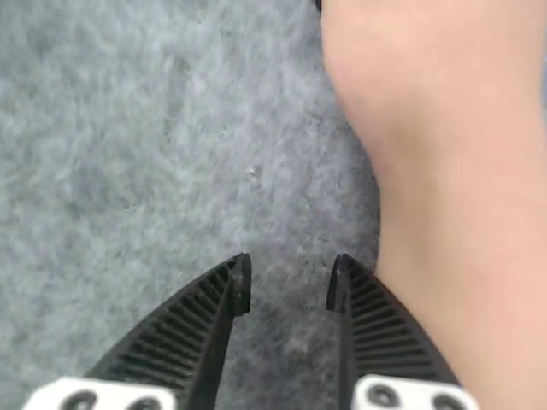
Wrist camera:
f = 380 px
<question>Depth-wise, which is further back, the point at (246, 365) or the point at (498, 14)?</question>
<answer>the point at (246, 365)</answer>
